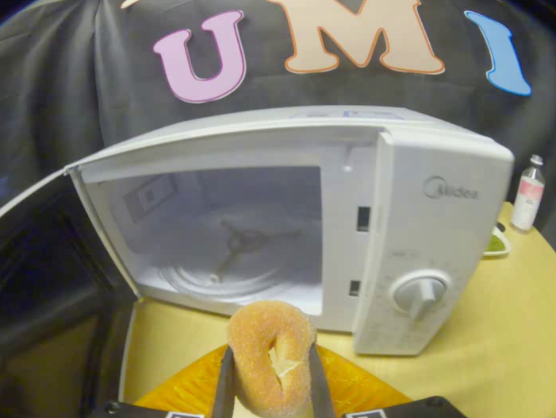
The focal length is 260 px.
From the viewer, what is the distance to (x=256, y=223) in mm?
402

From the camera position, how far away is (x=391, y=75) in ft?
1.491

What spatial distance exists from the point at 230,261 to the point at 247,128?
212 millimetres

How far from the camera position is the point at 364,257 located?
0.196m

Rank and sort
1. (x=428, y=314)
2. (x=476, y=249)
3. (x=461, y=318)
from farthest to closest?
(x=461, y=318) > (x=428, y=314) > (x=476, y=249)

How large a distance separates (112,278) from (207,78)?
53.3 cm

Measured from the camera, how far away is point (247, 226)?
1.306 ft

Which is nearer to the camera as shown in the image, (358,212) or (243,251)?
(358,212)

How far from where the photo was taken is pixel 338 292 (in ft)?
0.737

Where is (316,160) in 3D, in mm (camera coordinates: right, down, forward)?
(26, -38, 173)

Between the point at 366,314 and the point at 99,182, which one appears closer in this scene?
the point at 366,314

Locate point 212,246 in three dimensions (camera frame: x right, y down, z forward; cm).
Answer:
(-9.5, 6.0, 35.1)

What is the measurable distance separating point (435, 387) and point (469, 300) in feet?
0.521

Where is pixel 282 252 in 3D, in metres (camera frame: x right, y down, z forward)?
(0.007, 0.066, 0.339)

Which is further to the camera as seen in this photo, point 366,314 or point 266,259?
point 266,259

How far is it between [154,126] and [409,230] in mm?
674

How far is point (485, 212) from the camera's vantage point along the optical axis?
0.120 meters

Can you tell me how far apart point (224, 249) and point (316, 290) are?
0.483 ft

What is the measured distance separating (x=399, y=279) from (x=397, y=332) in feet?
0.268

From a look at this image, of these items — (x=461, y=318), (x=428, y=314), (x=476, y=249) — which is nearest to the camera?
(x=476, y=249)

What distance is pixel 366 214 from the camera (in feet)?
0.586

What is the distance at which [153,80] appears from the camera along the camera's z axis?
0.528 meters

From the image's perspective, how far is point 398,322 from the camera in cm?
18.4
